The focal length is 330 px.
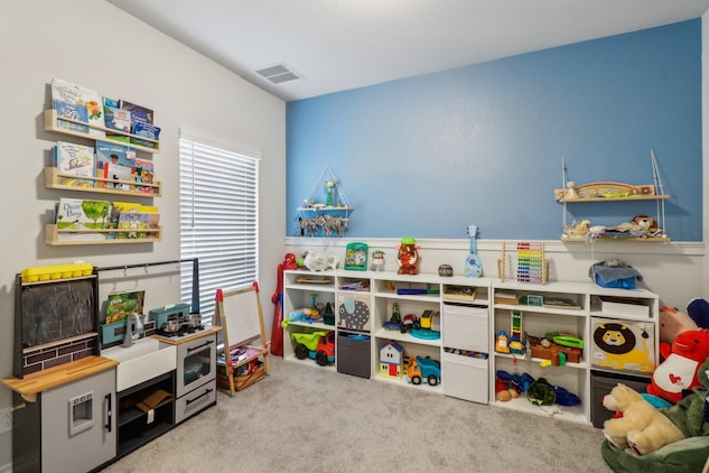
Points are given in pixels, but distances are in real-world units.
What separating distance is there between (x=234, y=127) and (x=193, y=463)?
267cm

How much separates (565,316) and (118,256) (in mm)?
3353

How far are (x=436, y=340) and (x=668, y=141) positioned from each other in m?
2.26

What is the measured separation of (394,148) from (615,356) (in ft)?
7.86

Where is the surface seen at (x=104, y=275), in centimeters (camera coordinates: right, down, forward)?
(-165, 26, 218)

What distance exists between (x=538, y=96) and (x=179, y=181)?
3028 mm

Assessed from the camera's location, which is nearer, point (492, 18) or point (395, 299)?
point (492, 18)

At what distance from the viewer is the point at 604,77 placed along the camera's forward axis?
256 cm

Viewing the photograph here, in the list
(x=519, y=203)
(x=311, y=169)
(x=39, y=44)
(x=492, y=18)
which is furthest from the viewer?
(x=311, y=169)

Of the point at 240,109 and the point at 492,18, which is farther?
the point at 240,109

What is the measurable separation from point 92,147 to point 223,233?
1.24 metres

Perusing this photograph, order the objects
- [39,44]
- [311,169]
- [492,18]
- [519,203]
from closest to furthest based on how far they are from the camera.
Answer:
[39,44] → [492,18] → [519,203] → [311,169]

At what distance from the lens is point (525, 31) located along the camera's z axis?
248 cm

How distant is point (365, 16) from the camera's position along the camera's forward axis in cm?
229

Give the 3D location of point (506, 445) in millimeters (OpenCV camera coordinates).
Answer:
(936, 1284, 2035)

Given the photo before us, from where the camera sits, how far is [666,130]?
241 cm

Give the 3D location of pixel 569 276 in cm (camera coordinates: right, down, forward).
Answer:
(172, 32, 264)

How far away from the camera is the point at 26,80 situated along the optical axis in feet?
5.95

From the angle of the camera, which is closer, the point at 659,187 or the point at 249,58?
the point at 659,187

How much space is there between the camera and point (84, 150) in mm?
1987

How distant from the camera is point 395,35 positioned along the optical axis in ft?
8.28

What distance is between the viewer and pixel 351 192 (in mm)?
3505

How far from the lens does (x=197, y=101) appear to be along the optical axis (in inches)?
110
